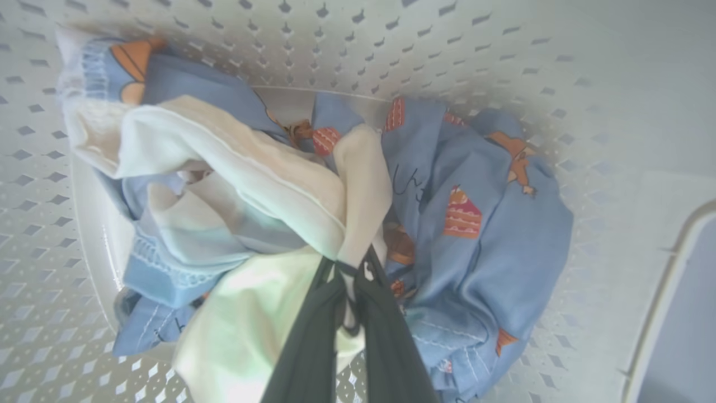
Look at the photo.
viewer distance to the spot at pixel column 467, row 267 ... 4.3 inches
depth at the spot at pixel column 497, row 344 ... 4.2 inches
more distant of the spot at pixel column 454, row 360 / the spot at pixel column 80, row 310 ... the spot at pixel column 80, row 310
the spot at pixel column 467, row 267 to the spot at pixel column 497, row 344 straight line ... 1.3 inches
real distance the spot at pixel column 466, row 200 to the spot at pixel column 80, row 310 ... 10.0 inches
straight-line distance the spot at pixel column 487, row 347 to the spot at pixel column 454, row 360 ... 0.6 inches
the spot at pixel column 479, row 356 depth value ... 4.2 inches
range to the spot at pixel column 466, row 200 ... 4.7 inches
